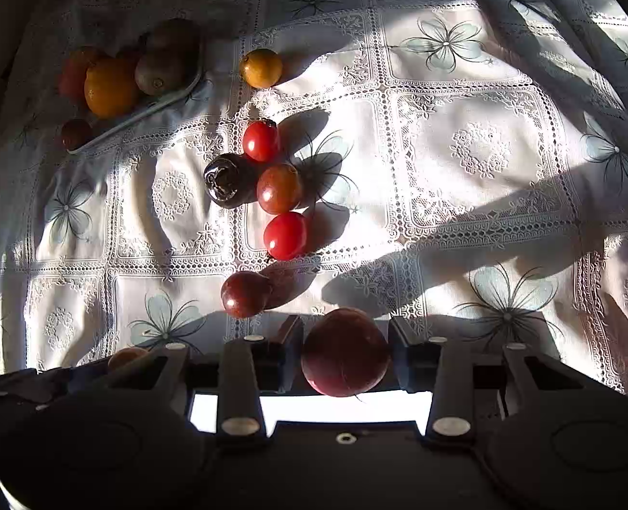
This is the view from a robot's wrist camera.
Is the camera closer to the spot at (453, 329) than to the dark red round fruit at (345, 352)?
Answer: no
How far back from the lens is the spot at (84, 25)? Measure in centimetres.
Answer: around 44.4 cm
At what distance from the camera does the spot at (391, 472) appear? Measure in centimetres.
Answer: around 4.8 cm
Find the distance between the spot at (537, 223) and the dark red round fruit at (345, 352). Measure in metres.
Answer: around 0.178 m
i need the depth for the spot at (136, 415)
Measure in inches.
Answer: around 2.3 in
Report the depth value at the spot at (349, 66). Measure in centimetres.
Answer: around 28.1 cm
